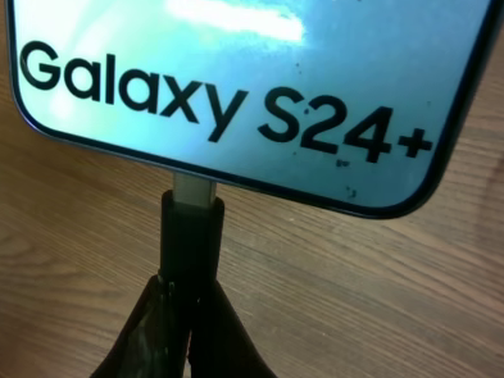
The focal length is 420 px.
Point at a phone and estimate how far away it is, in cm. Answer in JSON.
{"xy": [252, 50], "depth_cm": 6.0}
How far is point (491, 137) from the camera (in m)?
0.36
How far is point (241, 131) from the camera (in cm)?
6.5
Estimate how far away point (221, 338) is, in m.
0.06
